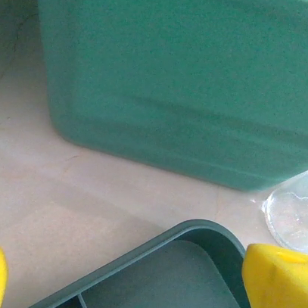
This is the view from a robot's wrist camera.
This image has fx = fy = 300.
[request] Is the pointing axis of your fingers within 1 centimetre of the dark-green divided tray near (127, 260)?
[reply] No.
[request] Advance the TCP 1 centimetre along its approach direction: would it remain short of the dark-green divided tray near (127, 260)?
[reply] Yes.
